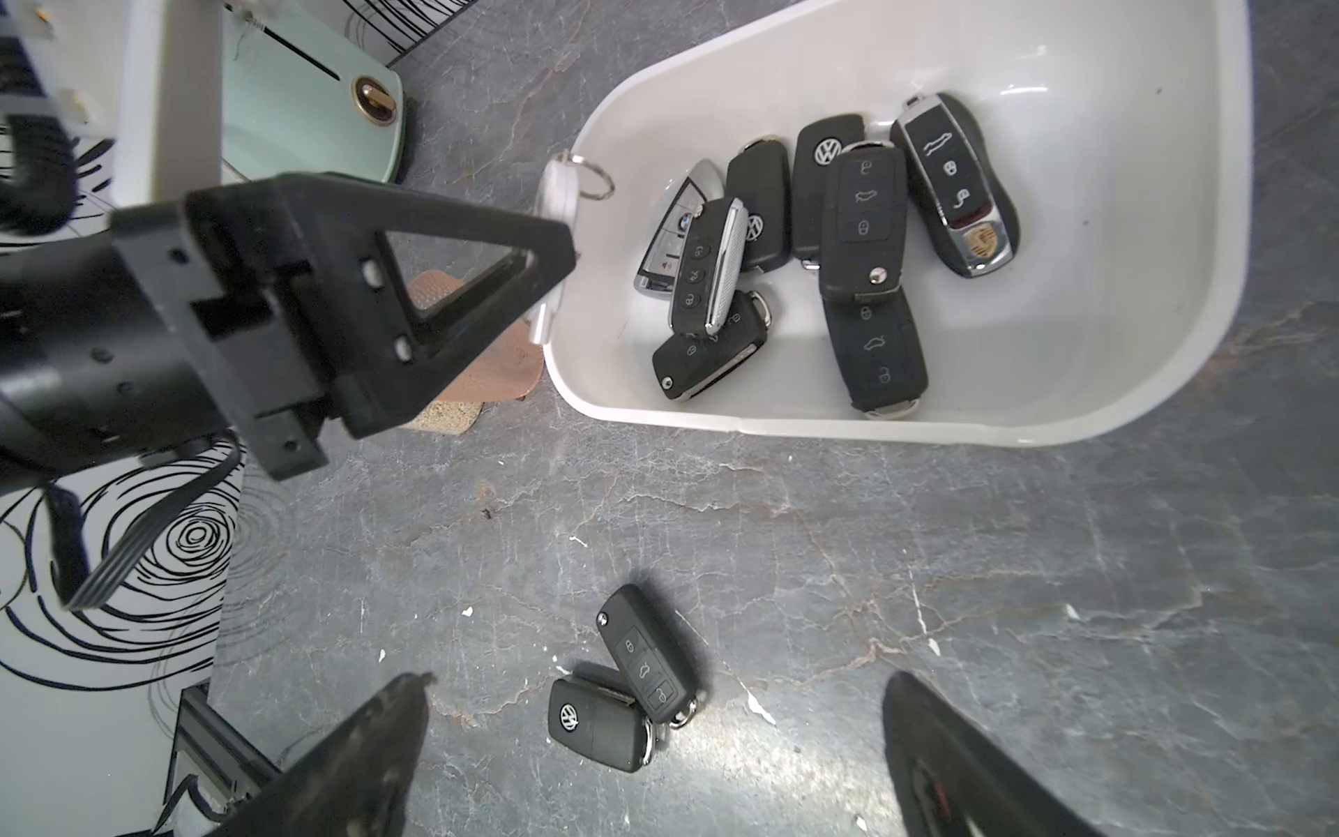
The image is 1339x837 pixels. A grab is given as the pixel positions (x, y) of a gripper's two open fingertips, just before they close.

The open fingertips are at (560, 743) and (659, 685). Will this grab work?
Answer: No

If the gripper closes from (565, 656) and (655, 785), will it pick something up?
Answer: Yes

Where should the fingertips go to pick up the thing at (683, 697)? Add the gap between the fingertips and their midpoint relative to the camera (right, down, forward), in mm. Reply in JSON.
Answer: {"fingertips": [[596, 599], [622, 776]], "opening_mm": 87, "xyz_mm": [-27, 143, 268]}

